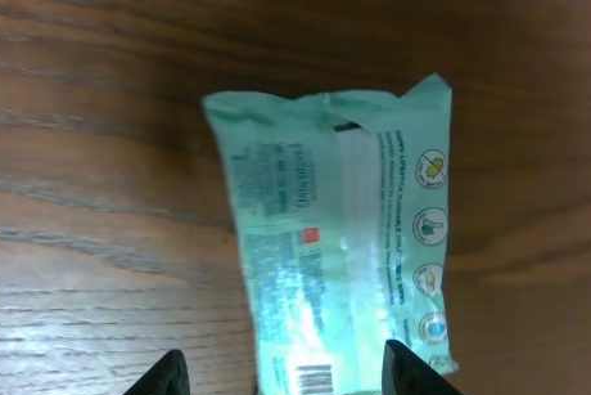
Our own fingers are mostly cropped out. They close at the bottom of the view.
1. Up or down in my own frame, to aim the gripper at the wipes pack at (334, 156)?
up
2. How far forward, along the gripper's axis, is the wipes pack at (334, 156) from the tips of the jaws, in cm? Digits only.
4.3
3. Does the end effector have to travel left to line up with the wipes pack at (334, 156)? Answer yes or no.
no
